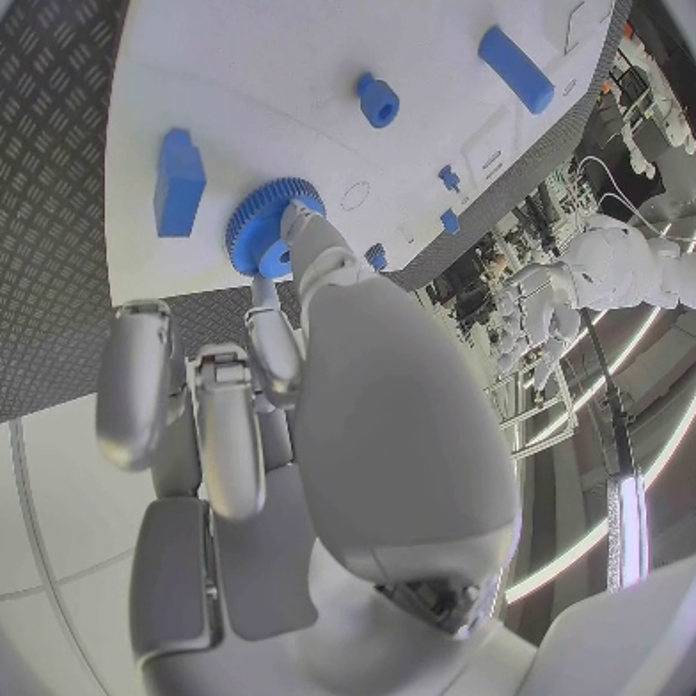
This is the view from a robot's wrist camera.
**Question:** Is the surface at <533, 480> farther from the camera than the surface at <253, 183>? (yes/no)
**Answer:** Yes.

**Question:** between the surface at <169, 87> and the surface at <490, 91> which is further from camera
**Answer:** surface at <490, 91>

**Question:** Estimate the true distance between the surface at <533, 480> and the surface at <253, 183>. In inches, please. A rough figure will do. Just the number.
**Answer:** 135

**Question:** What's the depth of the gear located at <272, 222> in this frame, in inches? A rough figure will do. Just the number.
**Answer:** 4

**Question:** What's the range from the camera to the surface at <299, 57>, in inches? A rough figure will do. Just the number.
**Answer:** 2

